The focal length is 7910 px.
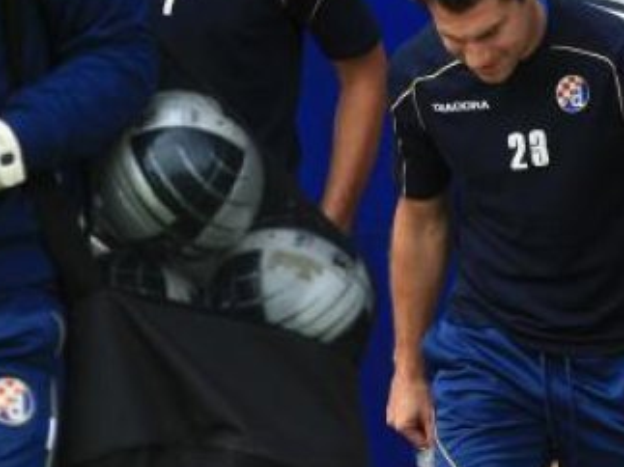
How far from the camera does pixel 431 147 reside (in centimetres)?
1638

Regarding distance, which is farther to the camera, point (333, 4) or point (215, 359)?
point (333, 4)

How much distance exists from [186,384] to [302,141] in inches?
239

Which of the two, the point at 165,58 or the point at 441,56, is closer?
the point at 165,58

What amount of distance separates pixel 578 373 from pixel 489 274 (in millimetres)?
292

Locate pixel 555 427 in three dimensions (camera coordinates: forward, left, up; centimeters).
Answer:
(1615, -50, -40)

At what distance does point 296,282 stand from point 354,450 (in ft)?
1.05

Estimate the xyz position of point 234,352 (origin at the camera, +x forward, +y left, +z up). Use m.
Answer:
(12.07, 0.12, -0.18)

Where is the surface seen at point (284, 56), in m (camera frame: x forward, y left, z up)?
(16.78, 0.06, 0.37)

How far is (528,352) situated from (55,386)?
13.5 feet

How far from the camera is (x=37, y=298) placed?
1219cm

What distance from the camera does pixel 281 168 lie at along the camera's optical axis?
1255cm

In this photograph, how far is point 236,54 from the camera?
653 inches

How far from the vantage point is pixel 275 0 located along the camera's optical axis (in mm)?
16653

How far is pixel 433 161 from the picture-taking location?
16470 mm

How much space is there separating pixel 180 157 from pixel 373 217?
5823 millimetres

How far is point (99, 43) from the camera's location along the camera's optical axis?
481 inches

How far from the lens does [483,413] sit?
1606 cm

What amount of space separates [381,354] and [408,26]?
2.47ft

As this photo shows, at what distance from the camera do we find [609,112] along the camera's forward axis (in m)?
15.9

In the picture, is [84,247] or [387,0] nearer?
[84,247]
